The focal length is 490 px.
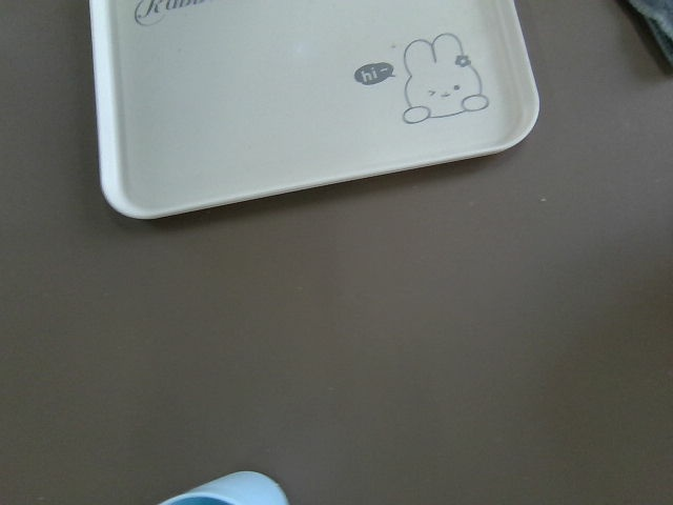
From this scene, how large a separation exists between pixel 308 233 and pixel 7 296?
0.221m

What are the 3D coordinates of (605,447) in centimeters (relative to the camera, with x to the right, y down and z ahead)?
(16.2, 11.9, 29.5)

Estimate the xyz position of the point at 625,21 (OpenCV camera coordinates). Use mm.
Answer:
(204, -163, 344)

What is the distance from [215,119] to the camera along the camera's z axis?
356 mm

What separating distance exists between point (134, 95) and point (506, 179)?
279 millimetres

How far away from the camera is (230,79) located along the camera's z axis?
36.1cm

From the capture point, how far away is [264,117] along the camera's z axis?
1.157 ft

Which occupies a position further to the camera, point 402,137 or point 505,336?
point 402,137

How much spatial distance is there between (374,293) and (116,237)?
189 mm

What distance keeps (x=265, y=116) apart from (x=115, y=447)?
249mm

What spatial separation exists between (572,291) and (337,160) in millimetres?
179

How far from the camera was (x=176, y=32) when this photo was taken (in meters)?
0.373

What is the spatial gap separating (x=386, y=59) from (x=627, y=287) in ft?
0.738

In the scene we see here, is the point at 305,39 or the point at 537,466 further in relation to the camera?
the point at 305,39

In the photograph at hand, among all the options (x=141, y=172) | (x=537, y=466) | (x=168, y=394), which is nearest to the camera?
(x=537, y=466)

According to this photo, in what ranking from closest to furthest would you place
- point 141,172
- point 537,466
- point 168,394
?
point 537,466 → point 168,394 → point 141,172

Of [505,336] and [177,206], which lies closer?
[505,336]

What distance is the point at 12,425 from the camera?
32.9 cm

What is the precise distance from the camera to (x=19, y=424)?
32.9 centimetres

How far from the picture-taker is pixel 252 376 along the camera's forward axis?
321 millimetres

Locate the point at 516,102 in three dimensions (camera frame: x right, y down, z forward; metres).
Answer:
(0.123, -0.102, 0.334)

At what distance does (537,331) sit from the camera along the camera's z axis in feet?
1.018

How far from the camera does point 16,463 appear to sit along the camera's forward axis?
324 millimetres
